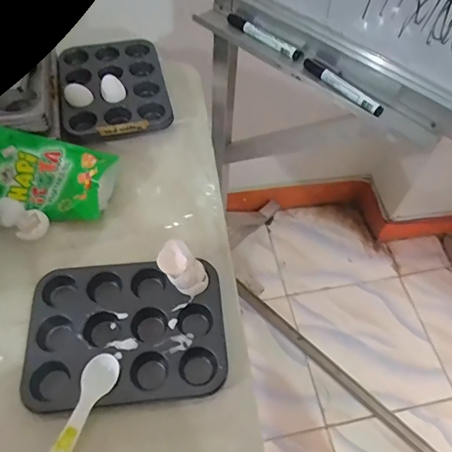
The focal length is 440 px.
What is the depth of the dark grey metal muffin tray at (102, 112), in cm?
82.7
